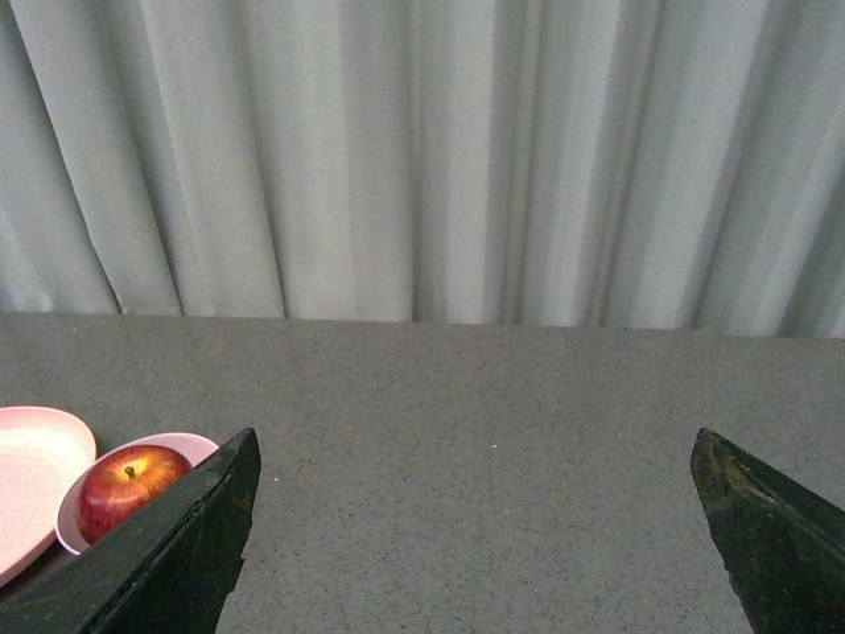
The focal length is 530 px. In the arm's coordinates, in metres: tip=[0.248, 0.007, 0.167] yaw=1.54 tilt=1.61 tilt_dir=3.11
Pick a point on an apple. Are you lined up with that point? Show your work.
Apple: at (130, 490)
Where the gripper would land, going straight down: below the image
Error right in the image ≈ -0.218 m
Error up in the image ≈ 0.189 m
Image right, in the arm's axes = (cos(yaw), sin(yaw)) = (cos(1.54), sin(1.54)) = (0.031, 1.000)
Image up, in the arm's axes = (-sin(yaw), cos(yaw)) = (-1.000, 0.031)
Move = error right × image right + error up × image up = -0.218 × (0.031, 1.000) + 0.189 × (-1.000, 0.031) = (-0.196, -0.212) m
Goal = tip + move = (0.248, 0.007) + (-0.196, -0.212) = (0.052, -0.205) m
Distance to move = √((-0.196)² + (-0.212)²) = 0.289 m
Lined up (within 0.02 m)? 0.289 ≥ 0.02, so no
